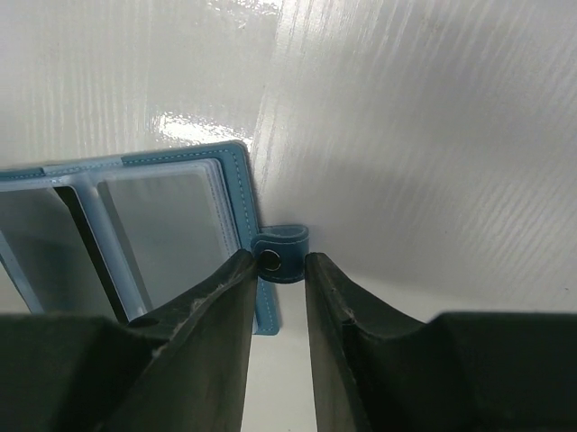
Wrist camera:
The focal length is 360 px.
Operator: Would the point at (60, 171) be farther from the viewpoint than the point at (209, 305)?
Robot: yes
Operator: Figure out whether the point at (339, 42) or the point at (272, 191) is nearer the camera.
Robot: The point at (339, 42), I think.
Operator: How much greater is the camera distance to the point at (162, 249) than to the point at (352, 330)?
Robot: 10.7 cm farther.
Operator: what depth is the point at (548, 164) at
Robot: Roughly 13.2 cm from the viewpoint.
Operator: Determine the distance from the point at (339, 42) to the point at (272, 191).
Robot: Looks like 6.5 cm.
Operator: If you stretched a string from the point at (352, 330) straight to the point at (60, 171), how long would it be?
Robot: Approximately 16.2 cm.
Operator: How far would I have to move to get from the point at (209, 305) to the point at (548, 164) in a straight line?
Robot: Approximately 13.3 cm.
